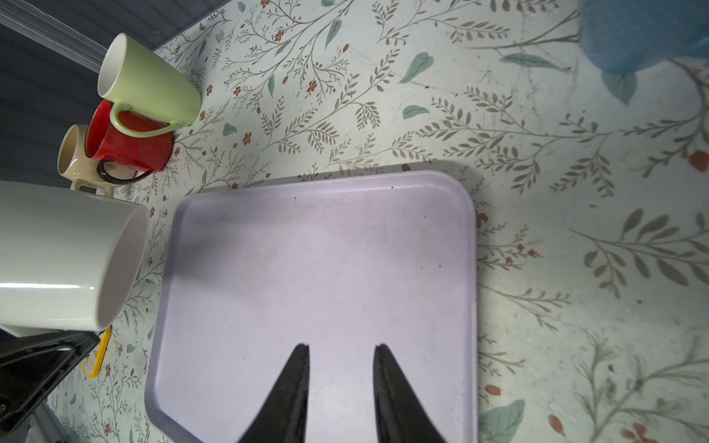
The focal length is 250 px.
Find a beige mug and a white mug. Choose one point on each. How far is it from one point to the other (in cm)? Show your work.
Beige mug: at (75, 165), depth ≈ 39.9 cm
White mug: at (72, 237), depth ≈ 13.7 cm
Offset in the image plane ≈ 29.4 cm
Depth offset = 39.9 − 13.7 = 26.2 cm
Total distance = √(offset in the image plane² + depth offset²) = √(29.4² + 26.2²) = 39.4 cm
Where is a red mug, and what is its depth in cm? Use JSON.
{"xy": [141, 154], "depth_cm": 38.6}
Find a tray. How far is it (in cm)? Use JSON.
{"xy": [333, 265], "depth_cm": 22.4}
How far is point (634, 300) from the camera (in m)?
0.132
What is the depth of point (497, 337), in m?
0.158
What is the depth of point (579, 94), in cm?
15.8
